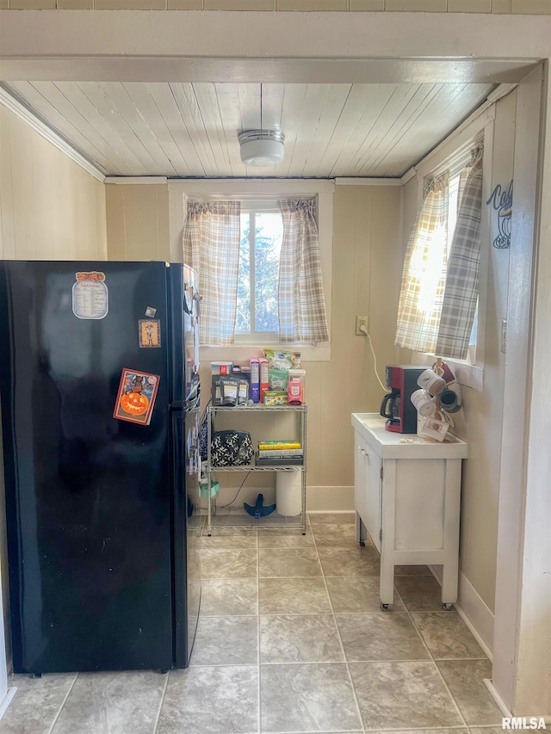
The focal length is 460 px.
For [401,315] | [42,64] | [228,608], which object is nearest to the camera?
[42,64]

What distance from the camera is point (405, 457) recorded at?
2139 millimetres

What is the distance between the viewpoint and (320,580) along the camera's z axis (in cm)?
244

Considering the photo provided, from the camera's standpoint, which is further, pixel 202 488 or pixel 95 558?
pixel 202 488

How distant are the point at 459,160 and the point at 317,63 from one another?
130 centimetres

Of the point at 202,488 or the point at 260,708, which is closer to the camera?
the point at 260,708

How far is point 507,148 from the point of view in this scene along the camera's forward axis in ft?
5.94

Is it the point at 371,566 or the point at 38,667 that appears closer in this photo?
the point at 38,667

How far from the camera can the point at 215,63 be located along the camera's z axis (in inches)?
52.6

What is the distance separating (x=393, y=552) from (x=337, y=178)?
2336 millimetres

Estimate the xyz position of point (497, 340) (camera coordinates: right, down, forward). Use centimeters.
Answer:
(90, -11, 186)

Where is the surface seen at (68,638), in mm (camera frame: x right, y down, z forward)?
(-796, 1046, 1763)

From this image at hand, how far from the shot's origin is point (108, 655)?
1.77 m

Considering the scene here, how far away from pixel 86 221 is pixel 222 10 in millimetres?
1733

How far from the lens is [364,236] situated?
3.15 metres

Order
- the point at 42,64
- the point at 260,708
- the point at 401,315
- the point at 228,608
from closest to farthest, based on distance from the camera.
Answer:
1. the point at 42,64
2. the point at 260,708
3. the point at 228,608
4. the point at 401,315

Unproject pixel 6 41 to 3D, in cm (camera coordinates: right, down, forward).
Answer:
(-76, -93, 130)

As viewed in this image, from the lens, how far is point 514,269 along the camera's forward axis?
155cm

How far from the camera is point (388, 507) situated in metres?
2.16

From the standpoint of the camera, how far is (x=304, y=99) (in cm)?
196

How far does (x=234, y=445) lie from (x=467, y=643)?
1.62 metres

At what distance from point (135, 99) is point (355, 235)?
1.68 meters

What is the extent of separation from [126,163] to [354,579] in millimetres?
2738
